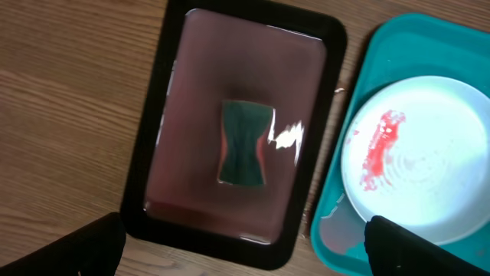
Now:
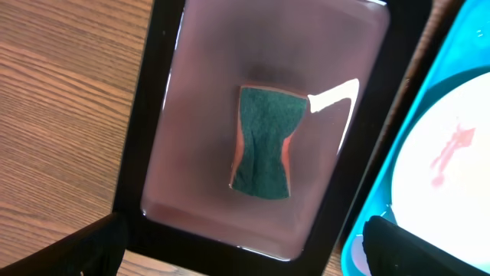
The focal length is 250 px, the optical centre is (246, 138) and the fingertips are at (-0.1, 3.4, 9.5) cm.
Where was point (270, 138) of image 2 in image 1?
[246, 139]
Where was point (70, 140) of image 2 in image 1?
[83, 152]
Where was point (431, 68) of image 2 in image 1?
[357, 83]
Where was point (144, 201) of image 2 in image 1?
[146, 200]
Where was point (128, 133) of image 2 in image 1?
[135, 142]
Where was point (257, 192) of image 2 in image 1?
[239, 181]
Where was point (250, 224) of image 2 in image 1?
[236, 213]
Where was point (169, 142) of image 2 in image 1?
[167, 149]
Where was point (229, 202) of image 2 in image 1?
[216, 193]
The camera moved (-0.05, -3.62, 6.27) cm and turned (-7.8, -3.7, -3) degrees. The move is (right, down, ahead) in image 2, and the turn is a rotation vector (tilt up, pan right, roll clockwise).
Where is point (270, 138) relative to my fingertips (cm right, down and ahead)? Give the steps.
Match in image 1: (246, 139)
Lens distortion: small
Corrected for the turn = (246, 139) rotated by (7.8, 3.7, 3) degrees = (263, 105)
Disparity in y = 105 - 138 = -33 px
Pixels from centre = 105 - 138 = -33 px
Depth = (focal length * move down - pixels from centre * move ahead) / disparity = (250 * (-3.62) - (-33) * 6.27) / (-33) = (-905 - (-206.91)) / (-33) = -698.09 / (-33) = 21.2 cm
Right of the camera = (x - centre x) * depth / focal length = (270 - 246) * 21.2 / 250 = 2.0 cm
Down from the camera = (y - centre y) * depth / focal length = (138 - 138) * 21.2 / 250 = 0.0 cm
From the fingertips = (right, down, depth) - fingertips = (2.0, 0.0, 21.2) - (-0.1, 3.4, 9.5) = (2.1, -3.4, 11.7) cm
Between the fingers? no
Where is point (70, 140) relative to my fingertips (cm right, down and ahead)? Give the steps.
Match in image 1: (83, 152)
Lens distortion: small
Corrected for the turn = (83, 152) rotated by (7.8, 3.7, 3) degrees = (105, 110)
Disparity in x = 105 - 70 = 35 px
Pixels from centre = 105 - 246 = -141 px
Depth = (focal length * move right - pixels from centre * move ahead) / disparity = (250 * (-0.05) - (-141) * 6.27) / 35 = (-12.5 - (-884.07)) / 35 = 871.57 / 35 = 24.9 cm
Right of the camera ≈ -17.8 cm
Down from the camera ≈ 0.2 cm
From the fingertips = (right, down, depth) - fingertips = (-17.8, 0.2, 24.9) - (-0.1, 3.4, 9.5) = (-17.7, -3.2, 15.4) cm
Between the fingers? no
